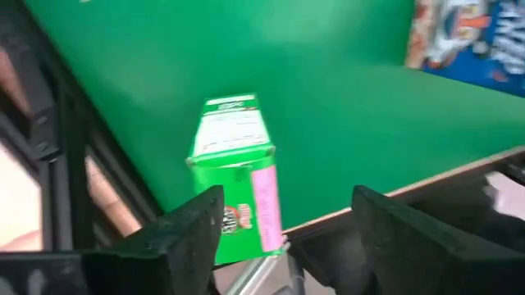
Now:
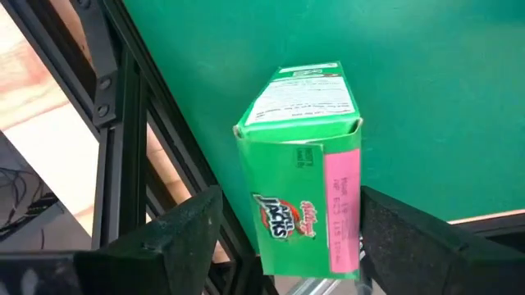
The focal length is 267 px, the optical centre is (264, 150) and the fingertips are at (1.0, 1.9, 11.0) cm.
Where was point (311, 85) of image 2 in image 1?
[236, 119]
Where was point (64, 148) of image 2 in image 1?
out of view
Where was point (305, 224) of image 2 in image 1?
[243, 220]
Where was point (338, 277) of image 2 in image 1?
[268, 254]
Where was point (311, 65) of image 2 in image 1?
[232, 97]
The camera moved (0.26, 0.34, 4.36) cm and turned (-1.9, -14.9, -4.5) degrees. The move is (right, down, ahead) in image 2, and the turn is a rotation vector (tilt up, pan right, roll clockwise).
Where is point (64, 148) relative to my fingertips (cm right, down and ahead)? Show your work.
Same point in image 1: out of view, so can't triangulate
Estimated depth ≈ 22.6 cm
Right of the camera ≈ -17.2 cm
Down from the camera ≈ -0.1 cm
Offset = (right, down, depth) - fingertips = (-17.2, -0.1, 22.6) - (1.0, 1.9, 11.0) = (-18.2, -2.0, 11.6) cm
Would the fingertips close on that exact spot? no
